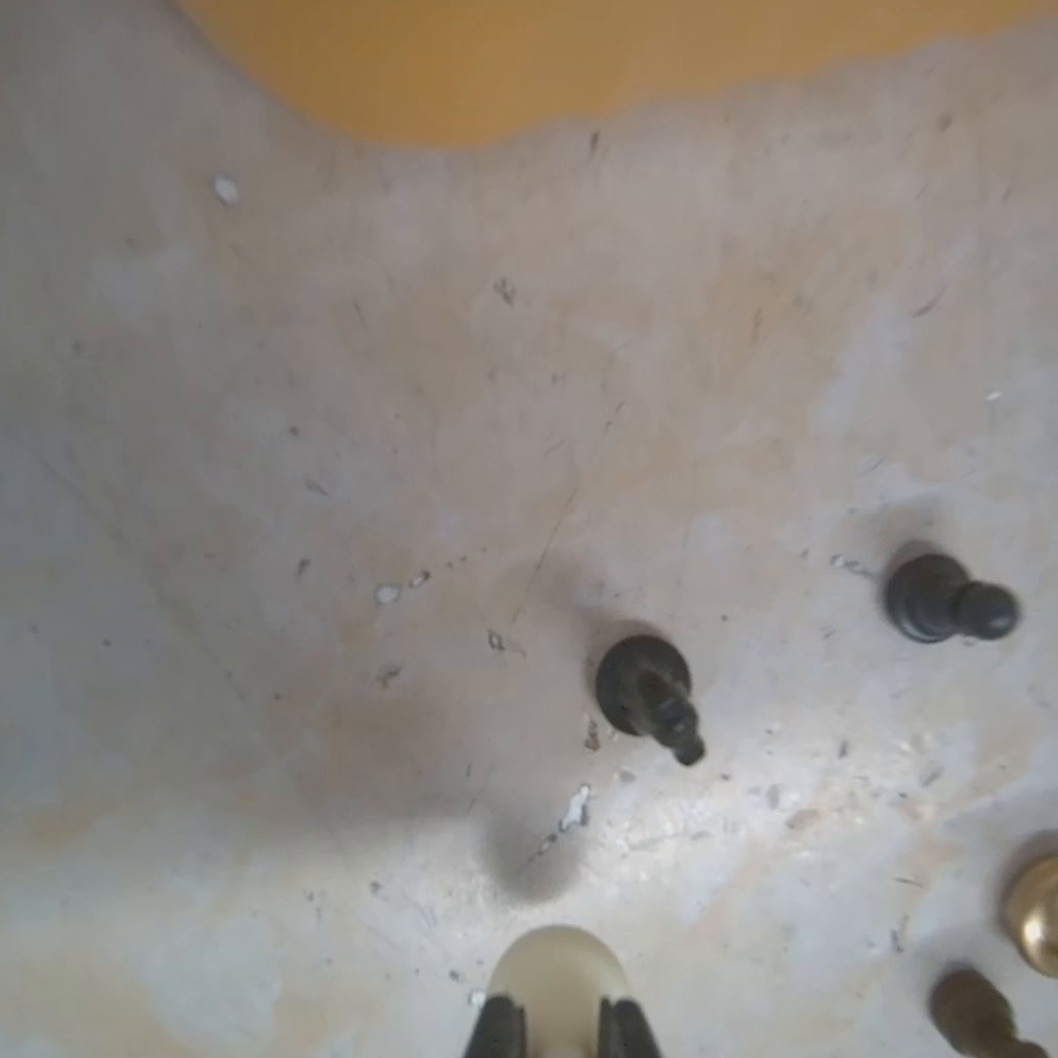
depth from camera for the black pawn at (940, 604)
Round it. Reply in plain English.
12 centimetres, roughly.

